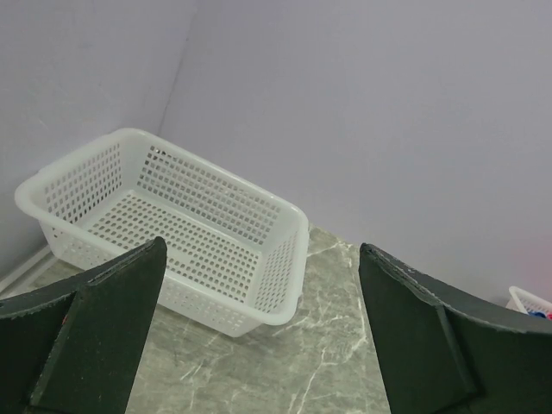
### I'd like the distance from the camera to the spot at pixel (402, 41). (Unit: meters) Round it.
around 0.58 metres

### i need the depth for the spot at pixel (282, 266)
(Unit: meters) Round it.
around 0.52 metres

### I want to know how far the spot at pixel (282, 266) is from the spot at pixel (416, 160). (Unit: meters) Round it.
around 0.37 metres

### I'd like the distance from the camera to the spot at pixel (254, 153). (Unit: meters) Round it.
around 0.73 metres

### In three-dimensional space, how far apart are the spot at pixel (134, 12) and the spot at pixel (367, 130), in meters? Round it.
around 0.44 metres

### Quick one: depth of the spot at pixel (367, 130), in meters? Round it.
around 0.67 metres

